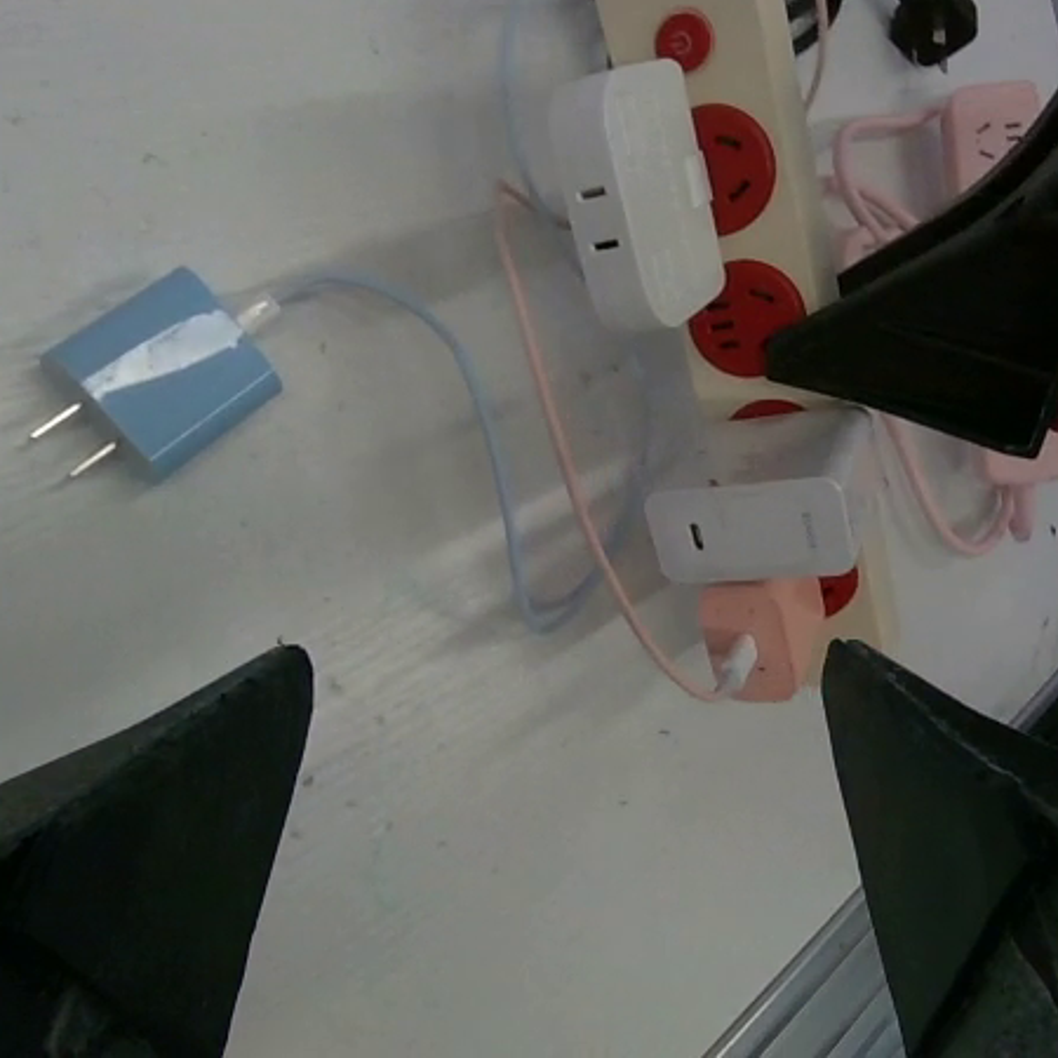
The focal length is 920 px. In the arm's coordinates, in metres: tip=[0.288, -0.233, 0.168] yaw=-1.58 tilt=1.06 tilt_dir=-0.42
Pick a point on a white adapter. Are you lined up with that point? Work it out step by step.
White adapter: pixel (633, 170)
Where the gripper would land if lowered vertically: (280, 619)
Offset right in the image ~ 0.047 m
Offset up in the image ~ 0.110 m
Image right, in the arm's axes = (cos(yaw), sin(yaw)) = (cos(-1.58), sin(-1.58)) = (-0.009, -1.000)
Image up, in the arm's axes = (-sin(yaw), cos(yaw)) = (1.000, -0.009)
Move = offset right * image right + offset up * image up = 0.047 * (-0.009, -1.000) + 0.110 * (1.000, -0.009) = (0.110, -0.048) m
Goal = tip + move = (0.288, -0.233) + (0.110, -0.048) = (0.398, -0.281) m
Length of the move = sqrt(0.110**2 + (-0.048)**2) = 0.120 m
Lined up (within 0.02 m)? 0.120 >= 0.02, so no
